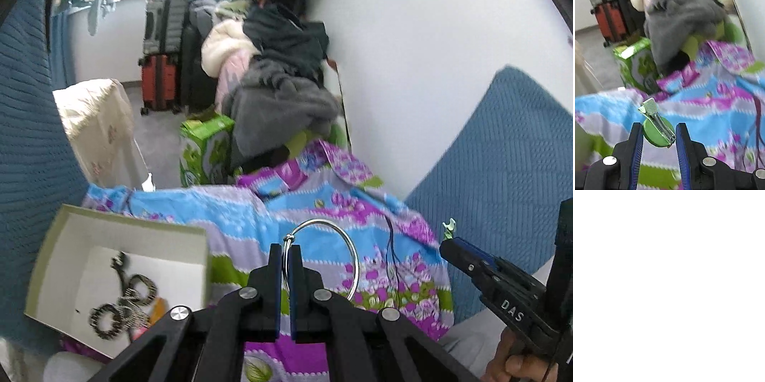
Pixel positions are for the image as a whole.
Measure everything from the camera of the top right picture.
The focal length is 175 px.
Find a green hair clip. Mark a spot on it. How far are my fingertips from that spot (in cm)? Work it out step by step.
Where the fingertips would meet: at (658, 131), depth ~ 12.9 cm
Green hair clip: at (658, 131), depth ~ 12.3 cm
Ahead = object depth - fingertip depth = 12.3 - 12.9 = -0.6 cm
Right of the fingertips ~ 0.0 cm
Down from the fingertips ~ -0.2 cm
Total distance = sqrt(ahead**2 + right**2 + down**2) = sqrt((-0.6)**2 + 0.0**2 + (-0.2)**2) = 0.6 cm
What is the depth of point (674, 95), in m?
0.59
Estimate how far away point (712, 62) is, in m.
0.59
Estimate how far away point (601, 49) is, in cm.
167.7
